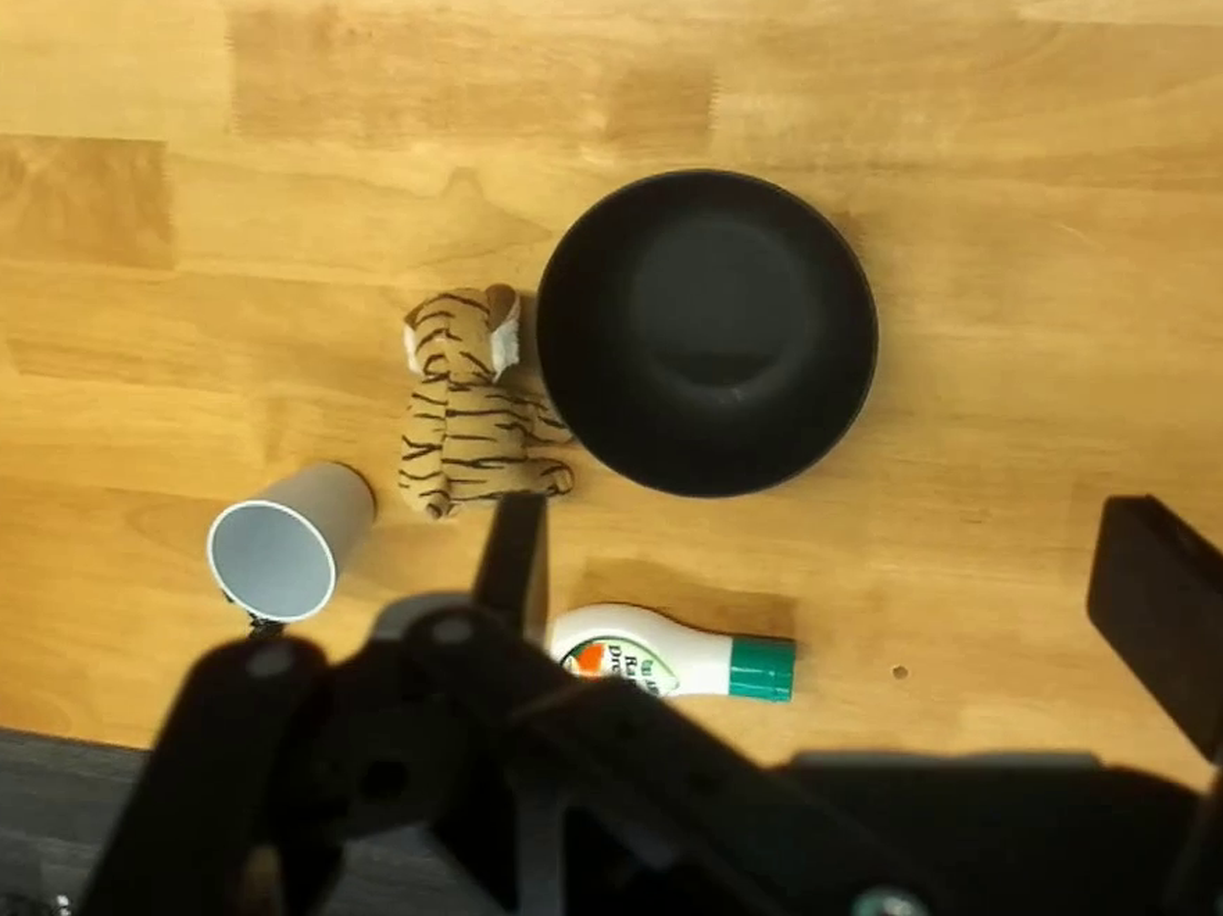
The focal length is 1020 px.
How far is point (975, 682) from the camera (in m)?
0.619
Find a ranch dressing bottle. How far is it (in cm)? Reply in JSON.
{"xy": [614, 640], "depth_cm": 61.7}
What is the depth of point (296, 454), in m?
0.655
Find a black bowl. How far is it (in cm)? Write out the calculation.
Pixel: (707, 310)
Edge pixels: (537, 333), (876, 333)
Span in the image = 876 - 537 = 339 px
Real span: about 17.3 cm
Distance from the camera = focal length * real span / span in the image = 1020 * 17.3 / 339 = 52.1 cm
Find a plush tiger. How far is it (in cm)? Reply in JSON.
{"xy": [478, 421], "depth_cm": 54.0}
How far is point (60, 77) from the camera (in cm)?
59.4
